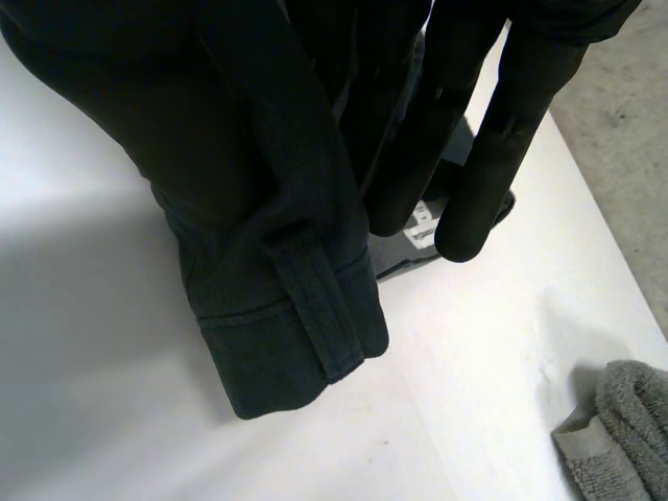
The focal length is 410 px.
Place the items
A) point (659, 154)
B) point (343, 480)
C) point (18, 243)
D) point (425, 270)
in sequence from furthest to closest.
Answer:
1. point (659, 154)
2. point (425, 270)
3. point (343, 480)
4. point (18, 243)

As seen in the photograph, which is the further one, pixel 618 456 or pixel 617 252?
pixel 617 252

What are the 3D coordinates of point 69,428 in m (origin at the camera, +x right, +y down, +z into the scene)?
(-0.090, 0.063, 0.141)

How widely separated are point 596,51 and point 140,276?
0.684m

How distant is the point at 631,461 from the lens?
30.8 cm

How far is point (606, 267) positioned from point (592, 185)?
0.489ft

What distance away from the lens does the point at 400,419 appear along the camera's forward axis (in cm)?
23.1

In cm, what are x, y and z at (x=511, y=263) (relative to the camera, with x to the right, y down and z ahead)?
(16.7, 1.5, 37.8)

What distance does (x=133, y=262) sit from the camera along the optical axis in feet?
0.573

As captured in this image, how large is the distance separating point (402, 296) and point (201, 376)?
14.1 centimetres

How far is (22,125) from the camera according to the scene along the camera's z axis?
6.65 inches

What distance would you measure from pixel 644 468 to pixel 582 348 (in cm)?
12.3

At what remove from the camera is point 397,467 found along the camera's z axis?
0.715 ft

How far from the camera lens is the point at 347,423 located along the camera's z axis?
209 mm

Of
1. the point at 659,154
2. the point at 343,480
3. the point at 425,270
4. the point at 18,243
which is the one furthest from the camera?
the point at 659,154

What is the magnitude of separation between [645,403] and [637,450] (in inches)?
1.39

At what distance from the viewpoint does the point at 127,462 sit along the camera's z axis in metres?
0.147

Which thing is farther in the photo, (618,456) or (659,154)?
(659,154)

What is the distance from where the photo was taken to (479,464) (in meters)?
0.257

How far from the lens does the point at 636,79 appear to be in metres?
0.562

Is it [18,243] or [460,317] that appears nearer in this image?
[18,243]

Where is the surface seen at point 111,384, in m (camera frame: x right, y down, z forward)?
(-0.082, 0.052, 0.153)
